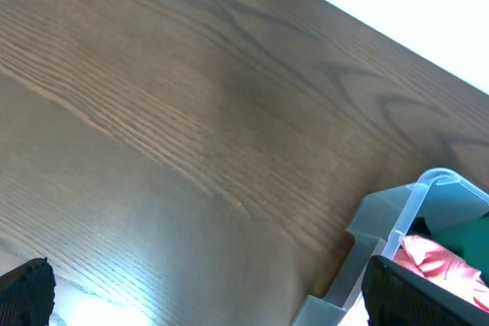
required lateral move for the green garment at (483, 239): right
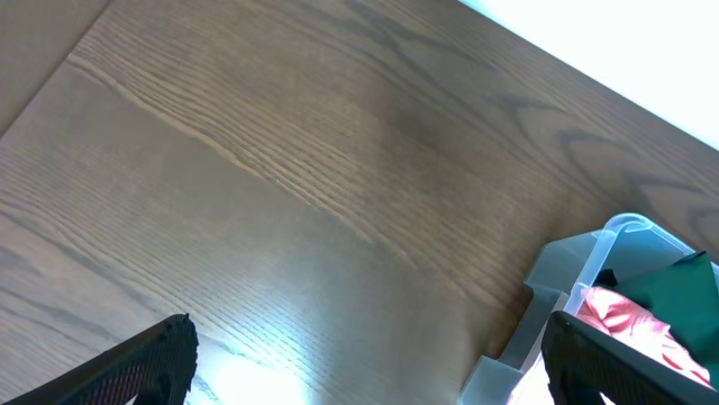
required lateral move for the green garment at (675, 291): right
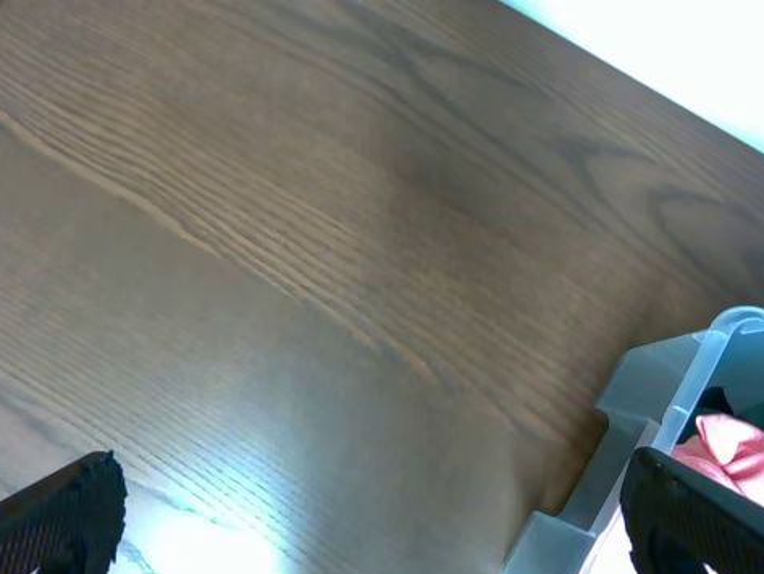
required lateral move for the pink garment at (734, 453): right
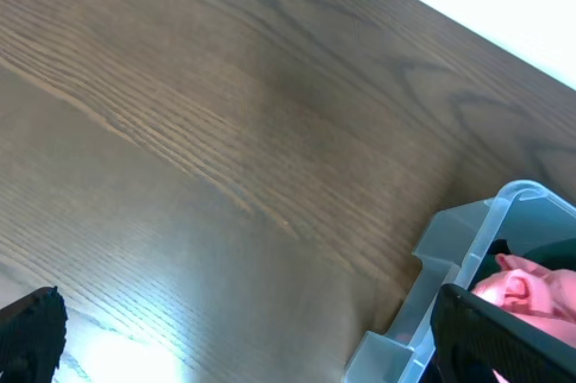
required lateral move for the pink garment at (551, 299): right
